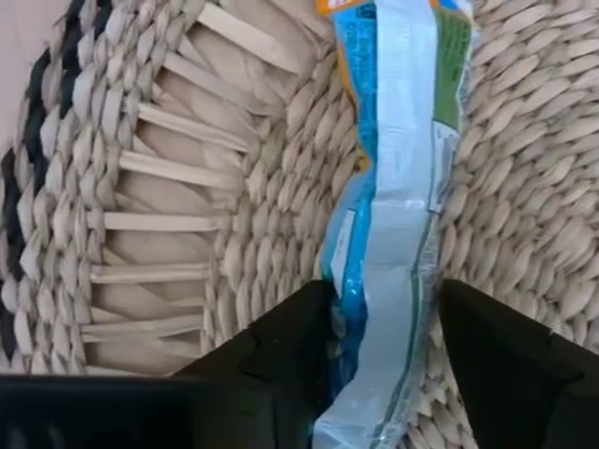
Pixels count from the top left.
**Farther one, the silvery-blue bar @ x=389, y=187 or the surface at x=214, y=90?**
surface at x=214, y=90

**What's the camera's distance to the surface at x=280, y=215 (mm)? Leave out the unit.**
106

**Camera distance of the surface at x=277, y=53 (mm)? Leave out the unit.**
107

**How much distance separates the camera from the surface at x=511, y=245 (mm)? Leave out the unit.**
101

**How much distance separates the camera from the surface at x=489, y=100 (mm)? Leave out the unit.**
103

**From where this photo was taken, how far away is the surface at x=446, y=402 (mm)? Leave out the unit.**
102

